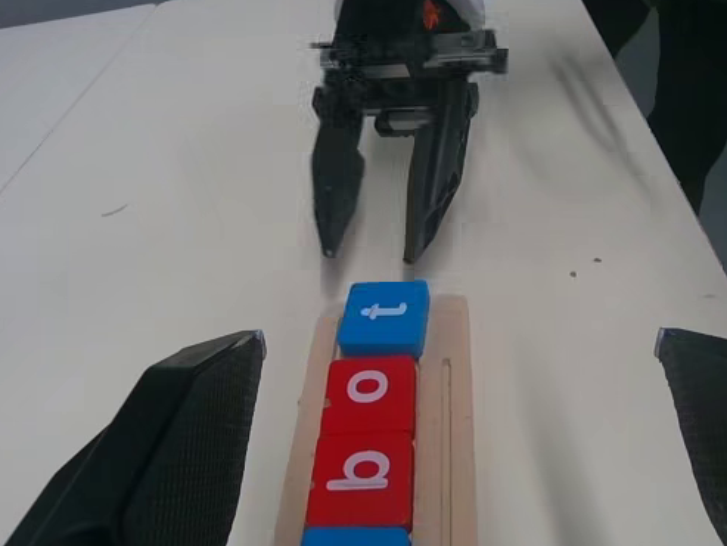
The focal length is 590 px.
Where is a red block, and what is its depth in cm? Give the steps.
Pixel: (363, 471)
Edges: (313, 480), (412, 480)
Span in the image = 412 − 313 = 99 px
Actual span ≈ 2.7 cm
Distance = focal length × actual span ÷ span in the image = 590 × 2.7 ÷ 99 = 16.1 cm
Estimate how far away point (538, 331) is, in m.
0.224
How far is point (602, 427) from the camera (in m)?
0.192
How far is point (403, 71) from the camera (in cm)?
23.6
